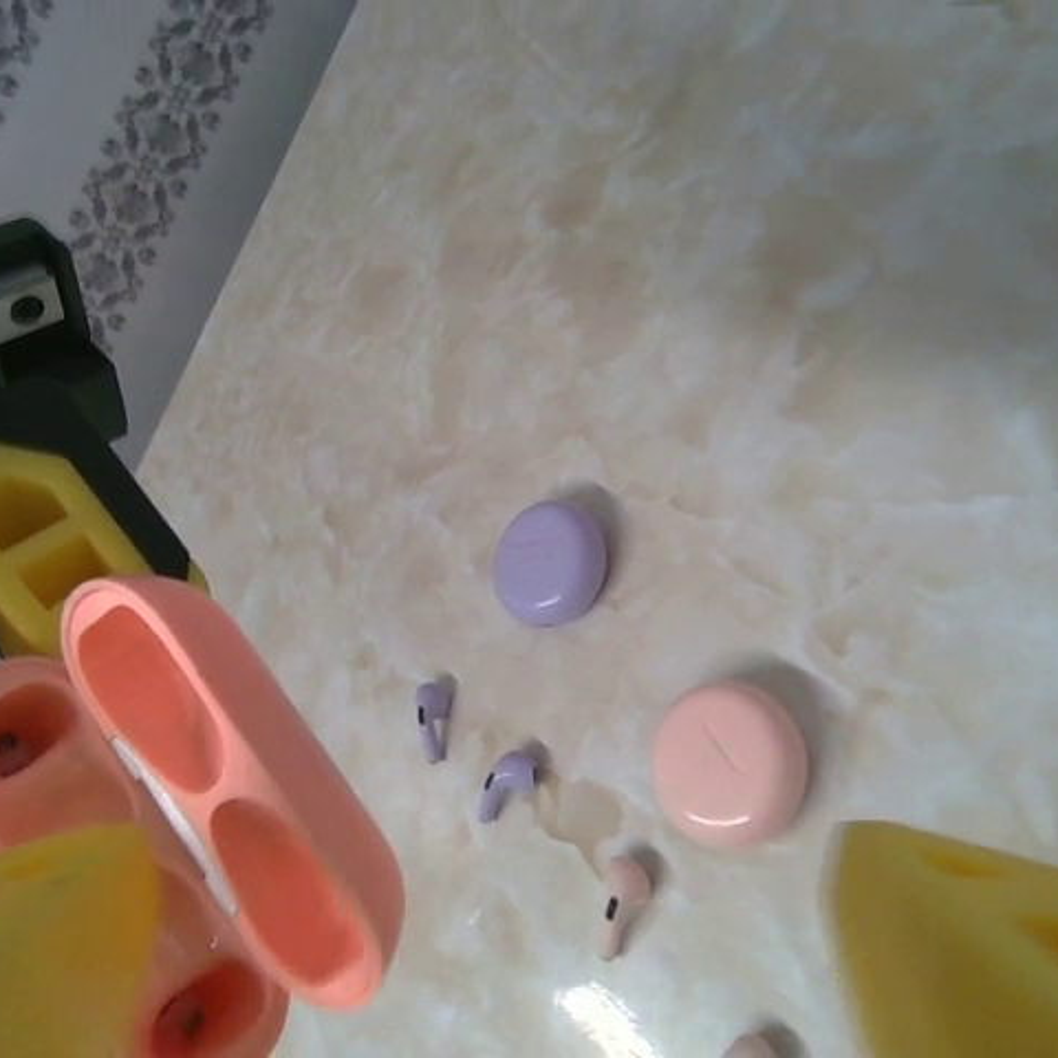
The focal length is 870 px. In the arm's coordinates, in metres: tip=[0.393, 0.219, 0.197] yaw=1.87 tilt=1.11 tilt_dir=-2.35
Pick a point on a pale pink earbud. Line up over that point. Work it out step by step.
Pale pink earbud: pixel (627, 880)
Where the gripper would land: (997, 913)
Offset right in the picture: about -0.103 m
Offset up in the picture: about 0.014 m
Picture right, in the arm's axes = (cos(yaw), sin(yaw)) = (cos(1.87), sin(1.87)) = (-0.295, 0.956)
Picture up, in the arm's axes = (-sin(yaw), cos(yaw)) = (-0.956, -0.295)
Move = offset right * picture right + offset up * picture up = -0.103 * (-0.295, 0.956) + 0.014 * (-0.956, -0.295) = (0.017, -0.103) m
Goal = tip + move = (0.393, 0.219) + (0.017, -0.103) = (0.410, 0.116) m
Length of the move = sqrt(0.017^2 + (-0.103)^2) = 0.104 m
Lined up before moving (within 0.02 m)? 0.104 >= 0.02, so no
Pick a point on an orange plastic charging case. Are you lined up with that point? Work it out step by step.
Orange plastic charging case: pixel (166, 728)
Where the gripper would land: (997, 913)
Offset right in the picture: about -0.037 m
Offset up in the picture: about 0.018 m
Picture right, in the arm's axes = (cos(yaw), sin(yaw)) = (cos(1.87), sin(1.87)) = (-0.295, 0.956)
Picture up, in the arm's axes = (-sin(yaw), cos(yaw)) = (-0.956, -0.295)
Move = offset right * picture right + offset up * picture up = -0.037 * (-0.295, 0.956) + 0.018 * (-0.956, -0.295) = (-0.006, -0.041) m
Goal = tip + move = (0.393, 0.219) + (-0.006, -0.041) = (0.387, 0.178) m
Length of the move = sqrt((-0.006)^2 + (-0.041)^2) = 0.041 m
Lined up (within 0.02 m)? 0.041 >= 0.02, so no
